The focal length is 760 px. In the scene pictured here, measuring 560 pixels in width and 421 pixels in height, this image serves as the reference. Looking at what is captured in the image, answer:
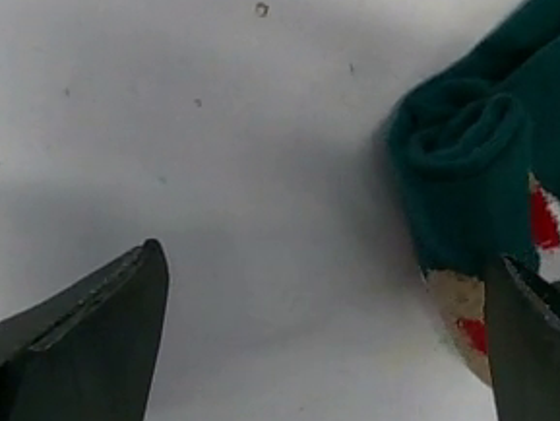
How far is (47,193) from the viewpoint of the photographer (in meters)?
0.150

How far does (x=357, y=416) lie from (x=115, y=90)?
0.348 feet

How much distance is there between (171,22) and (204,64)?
0.035 feet

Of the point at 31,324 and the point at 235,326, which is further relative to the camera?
the point at 235,326

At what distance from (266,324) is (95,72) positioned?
0.070 metres

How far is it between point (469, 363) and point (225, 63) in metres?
0.103

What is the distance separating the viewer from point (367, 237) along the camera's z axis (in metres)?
0.182

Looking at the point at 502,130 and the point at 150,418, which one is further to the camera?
the point at 150,418

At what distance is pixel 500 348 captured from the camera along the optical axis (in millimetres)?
131

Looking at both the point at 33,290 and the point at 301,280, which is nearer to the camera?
the point at 33,290

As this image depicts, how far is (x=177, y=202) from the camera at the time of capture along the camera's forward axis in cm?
16.1

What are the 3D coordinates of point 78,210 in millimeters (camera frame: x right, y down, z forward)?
(-39, 0, 154)

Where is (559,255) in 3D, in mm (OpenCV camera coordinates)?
(66, 11, 174)

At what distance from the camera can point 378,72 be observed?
0.553 feet

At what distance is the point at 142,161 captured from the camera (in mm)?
156

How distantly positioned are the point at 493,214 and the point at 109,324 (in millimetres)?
83

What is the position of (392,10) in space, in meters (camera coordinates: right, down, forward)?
(0.025, -0.044, 0.165)

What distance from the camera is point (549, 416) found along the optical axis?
9.8 centimetres

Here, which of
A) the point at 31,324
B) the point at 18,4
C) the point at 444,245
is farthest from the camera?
the point at 444,245

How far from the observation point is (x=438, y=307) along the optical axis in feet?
0.620

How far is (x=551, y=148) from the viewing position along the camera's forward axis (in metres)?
0.190

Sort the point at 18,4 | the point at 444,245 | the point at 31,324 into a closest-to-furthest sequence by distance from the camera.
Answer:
the point at 31,324 < the point at 18,4 < the point at 444,245

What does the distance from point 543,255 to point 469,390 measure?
0.059 metres
